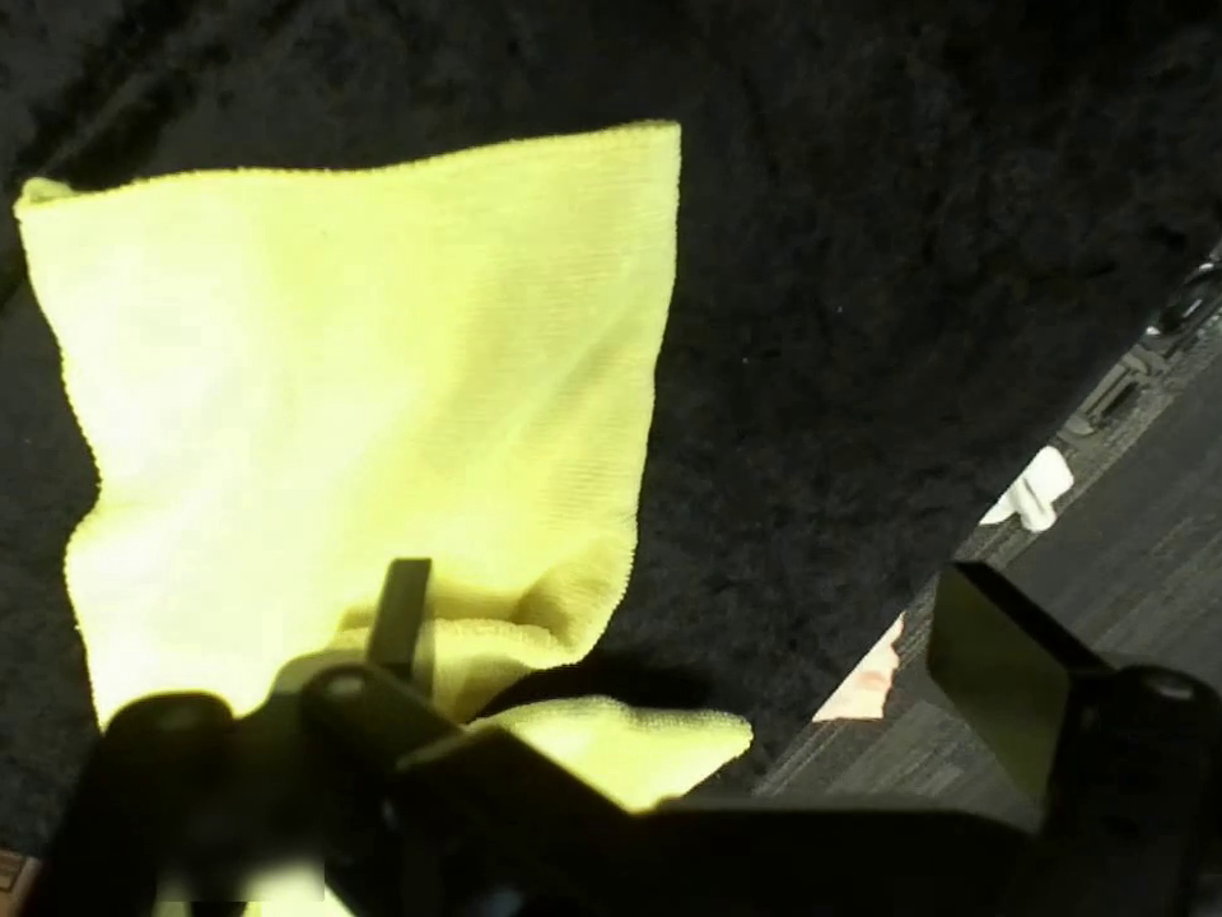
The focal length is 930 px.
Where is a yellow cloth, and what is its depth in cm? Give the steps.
Position in the image: (355, 383)
Opposite edges: (95, 464), (650, 412)
Apparent size = sqrt((650 - 95)^2 + (464 - 412)^2) = 557 px
Physical size: about 13.9 cm
Depth = focal length * physical size / apparent size = 930 * 13.9 / 557 = 23.2 cm
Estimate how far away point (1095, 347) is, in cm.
23.5
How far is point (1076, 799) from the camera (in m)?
0.088
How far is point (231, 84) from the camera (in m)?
0.202
